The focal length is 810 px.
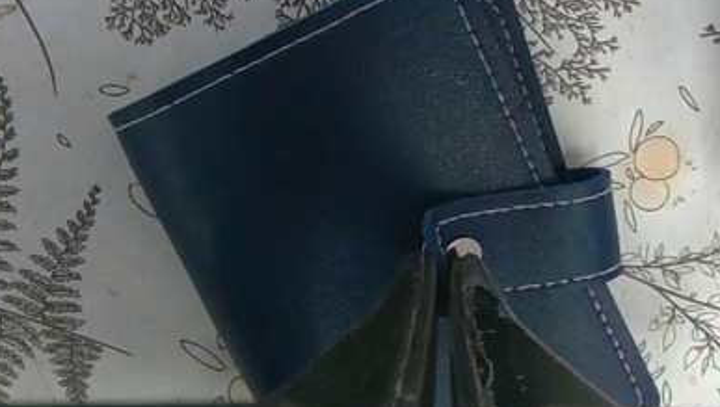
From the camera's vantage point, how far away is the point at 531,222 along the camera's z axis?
0.150 metres

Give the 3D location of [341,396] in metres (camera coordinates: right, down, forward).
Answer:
(-0.002, 0.019, 0.083)

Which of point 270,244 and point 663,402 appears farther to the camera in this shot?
point 663,402

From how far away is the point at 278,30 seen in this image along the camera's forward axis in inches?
5.74

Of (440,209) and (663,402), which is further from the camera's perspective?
(663,402)

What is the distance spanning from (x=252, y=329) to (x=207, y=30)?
5.9 cm

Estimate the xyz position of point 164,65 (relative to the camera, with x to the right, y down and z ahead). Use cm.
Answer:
(-3.8, -2.7, 16.2)

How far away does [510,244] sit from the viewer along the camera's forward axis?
0.152 m

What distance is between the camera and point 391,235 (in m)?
0.154

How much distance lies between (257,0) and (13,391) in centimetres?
9.9

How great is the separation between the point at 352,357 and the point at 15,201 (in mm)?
103

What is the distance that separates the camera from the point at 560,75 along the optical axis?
160 mm

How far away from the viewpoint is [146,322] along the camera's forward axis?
17.7 cm

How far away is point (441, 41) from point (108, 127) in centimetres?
6.9

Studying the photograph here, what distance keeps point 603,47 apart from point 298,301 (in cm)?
7.9

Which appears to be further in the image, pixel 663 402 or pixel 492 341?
pixel 663 402

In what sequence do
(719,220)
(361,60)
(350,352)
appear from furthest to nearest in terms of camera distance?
(719,220) > (361,60) > (350,352)

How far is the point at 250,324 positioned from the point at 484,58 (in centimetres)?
6.9

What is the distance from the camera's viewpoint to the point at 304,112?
14.9cm

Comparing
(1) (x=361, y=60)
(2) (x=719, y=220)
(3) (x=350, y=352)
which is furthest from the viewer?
(2) (x=719, y=220)

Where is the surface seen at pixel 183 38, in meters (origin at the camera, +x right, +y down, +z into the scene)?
(-0.034, -0.032, 0.160)

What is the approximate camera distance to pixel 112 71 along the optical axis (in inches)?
6.40

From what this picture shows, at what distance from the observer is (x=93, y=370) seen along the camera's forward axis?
0.592 feet
